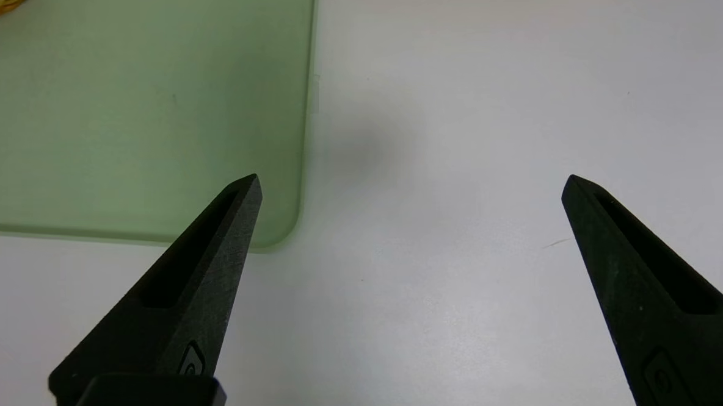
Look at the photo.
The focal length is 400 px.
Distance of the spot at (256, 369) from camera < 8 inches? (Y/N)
N
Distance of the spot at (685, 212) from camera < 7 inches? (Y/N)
N
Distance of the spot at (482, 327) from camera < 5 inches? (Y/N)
N
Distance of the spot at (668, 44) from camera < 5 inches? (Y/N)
N
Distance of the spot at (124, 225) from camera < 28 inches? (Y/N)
Y
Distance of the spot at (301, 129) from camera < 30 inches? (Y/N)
Y
